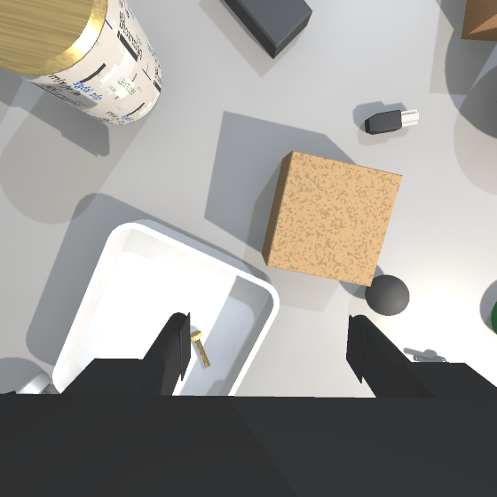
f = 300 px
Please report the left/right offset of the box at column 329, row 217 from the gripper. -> 5.0 centimeters right
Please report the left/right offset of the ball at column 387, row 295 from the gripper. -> 10.6 centimeters right
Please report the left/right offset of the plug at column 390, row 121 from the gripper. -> 10.6 centimeters right
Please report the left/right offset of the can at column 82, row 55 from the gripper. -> 8.8 centimeters left
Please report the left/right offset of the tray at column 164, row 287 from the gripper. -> 8.5 centimeters left
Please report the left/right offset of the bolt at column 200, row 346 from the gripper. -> 5.3 centimeters left
